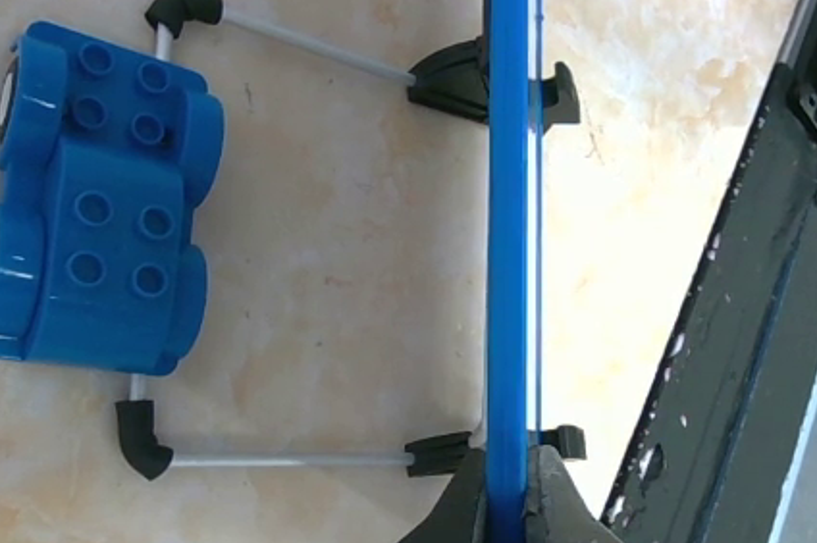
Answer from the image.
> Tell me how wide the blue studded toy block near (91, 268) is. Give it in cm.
4.9 cm
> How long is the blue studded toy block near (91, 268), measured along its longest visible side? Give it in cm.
9.2 cm
